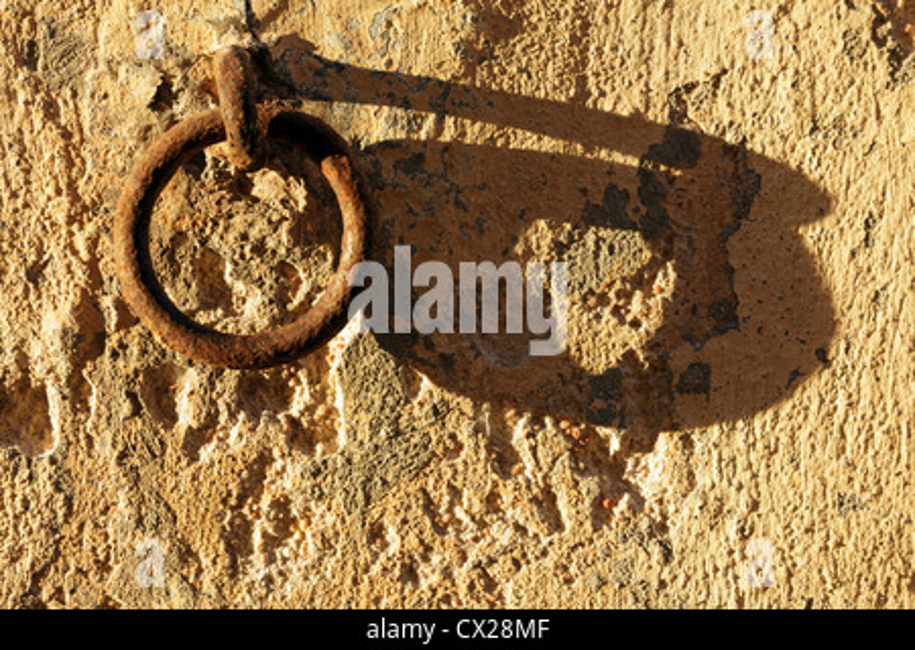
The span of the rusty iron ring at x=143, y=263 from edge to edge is 12.0 centimeters.
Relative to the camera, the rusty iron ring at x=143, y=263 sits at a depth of 61.0 centimeters.
